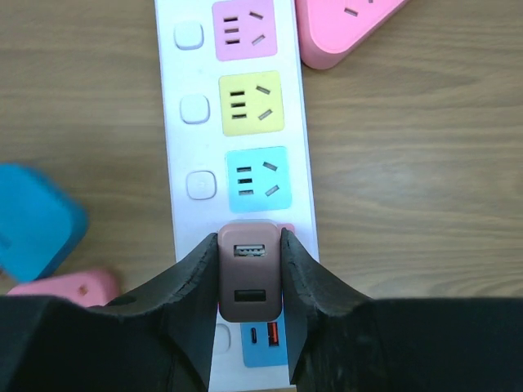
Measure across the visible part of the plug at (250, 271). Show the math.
True span ≈ 4.0 cm
Edge pixels: (250, 222), (250, 322)
Span in pixels = 322 − 222 = 100 px
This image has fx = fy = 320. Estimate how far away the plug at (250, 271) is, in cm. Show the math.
Depth = focal length × true span / span in pixels = 320 × 4.0 / 100 = 12.8 cm
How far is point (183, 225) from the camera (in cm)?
17.3
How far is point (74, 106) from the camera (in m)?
0.209
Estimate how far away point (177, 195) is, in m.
0.173
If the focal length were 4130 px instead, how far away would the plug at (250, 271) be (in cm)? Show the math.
Depth = focal length × true span / span in pixels = 4130 × 4.0 / 100 = 165.2 cm
